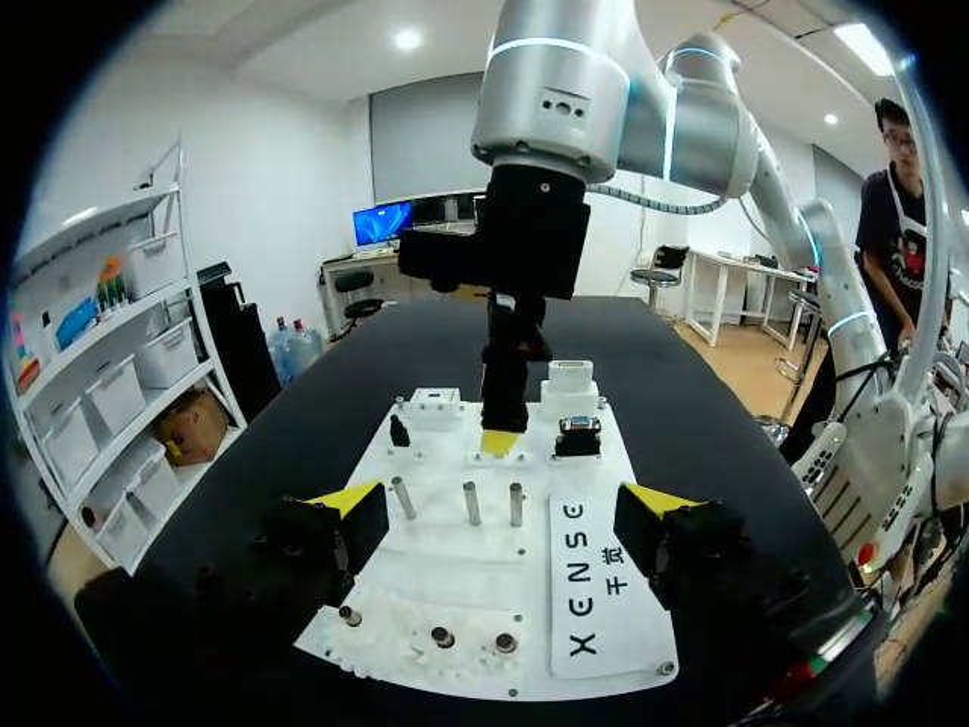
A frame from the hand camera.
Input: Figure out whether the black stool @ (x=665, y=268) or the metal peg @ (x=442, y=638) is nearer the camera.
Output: metal peg
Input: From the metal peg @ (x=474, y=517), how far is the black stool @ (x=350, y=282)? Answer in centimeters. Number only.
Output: 228.0
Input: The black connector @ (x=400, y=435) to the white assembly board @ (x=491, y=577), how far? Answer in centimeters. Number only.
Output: 15.2
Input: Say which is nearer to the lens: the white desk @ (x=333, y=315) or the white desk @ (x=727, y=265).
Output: white desk @ (x=727, y=265)
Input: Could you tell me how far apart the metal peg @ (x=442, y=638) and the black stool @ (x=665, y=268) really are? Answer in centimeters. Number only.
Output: 235.8
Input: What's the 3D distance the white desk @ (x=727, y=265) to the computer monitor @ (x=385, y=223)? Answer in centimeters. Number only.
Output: 307.1
